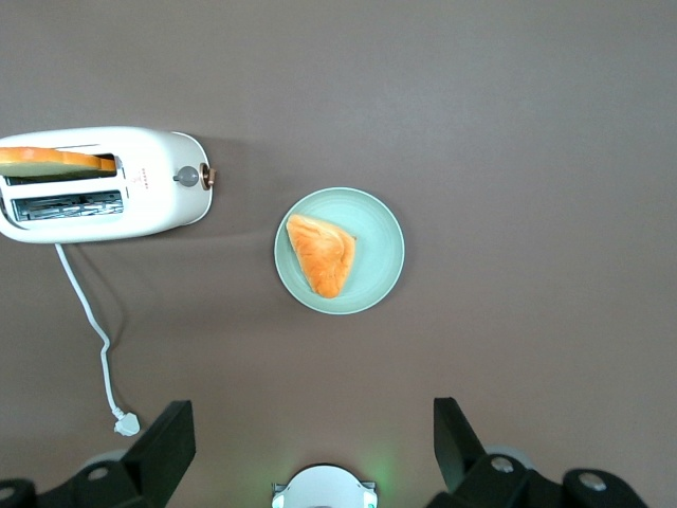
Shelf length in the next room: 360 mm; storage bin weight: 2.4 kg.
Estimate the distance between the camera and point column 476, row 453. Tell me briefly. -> About 104 mm from the camera.
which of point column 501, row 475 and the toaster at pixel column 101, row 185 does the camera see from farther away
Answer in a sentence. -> It's the toaster at pixel column 101, row 185.
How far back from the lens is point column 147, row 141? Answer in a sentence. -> It's about 459 mm away.
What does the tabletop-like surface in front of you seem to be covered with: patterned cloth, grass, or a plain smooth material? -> A plain smooth material
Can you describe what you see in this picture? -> A white kitchen appliance with bread in one slot sits at the left of a plain grey-brown surface, with a piece of bread on a light green plate near the middle and dark gripper parts along the bottom edge.
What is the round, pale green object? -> A plate
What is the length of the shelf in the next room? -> The shelf in the next room is 360 mm long.
